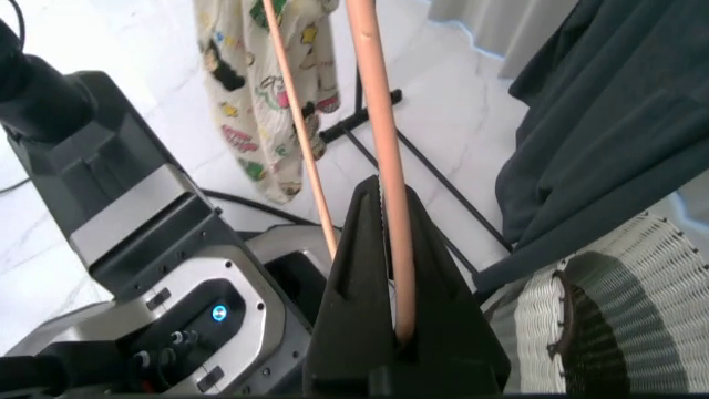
Report the depth value at point <557, 241>. I need it in m. Answer in a sentence. Answer: Relative to the camera, point <557, 241> sits at a depth of 0.55 m.
Tell me the distance from the viewpoint to point <362, 116>. I need it in m. Answer in a sentence. Answer: Along the camera's viewing axis, point <362, 116> is 1.26 m out.
What distance separates point <555, 310> from the camera (m)? Answer in a sentence. Answer: The estimated depth of point <555, 310> from the camera is 0.58 m.
Is point <91, 58> less than 0.97 m away from where the picture was taken? Answer: No.
i need the depth for point <83, 20>
I need it in m. Answer in a sentence. Answer: The distance from the camera to point <83, 20> comes out to 1.44 m.
What depth would a depth sensor at the camera report for point <221, 171> (m)? Answer in a sentence. Answer: Relative to the camera, point <221, 171> sits at a depth of 1.19 m.
What distance separates point <555, 310> from point <83, 20> (m)? Answer in a sentence. Answer: The vector from point <555, 310> to point <83, 20> has a length of 1.91 m.
Tell me the distance from the viewpoint to point <470, 164>. I need it in m. Answer in a sentence. Answer: The range from the camera to point <470, 164> is 1.22 m.
